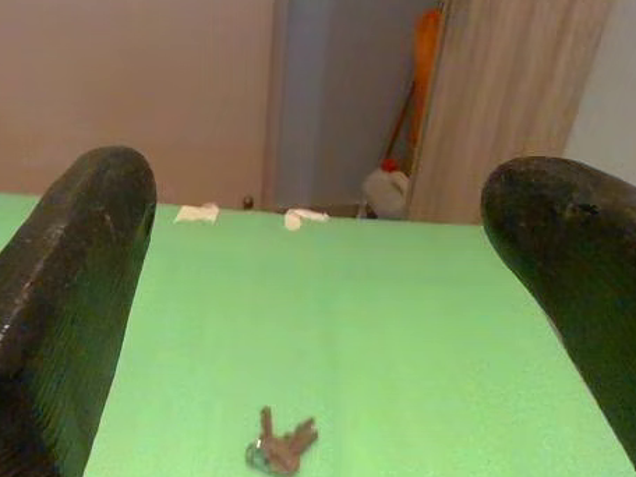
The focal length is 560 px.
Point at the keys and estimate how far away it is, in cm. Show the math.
Location: (282, 447)
Edges: (258, 434), (306, 452)
Apparent size = sqrt((306 - 258)^2 + (452 - 434)^2) = 51 px
Actual size: about 3.2 cm
Depth = focal length * actual size / apparent size = 560 * 3.2 / 51 = 35.1 cm
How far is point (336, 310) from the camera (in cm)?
47.1
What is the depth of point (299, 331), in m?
0.442
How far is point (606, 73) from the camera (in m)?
0.447
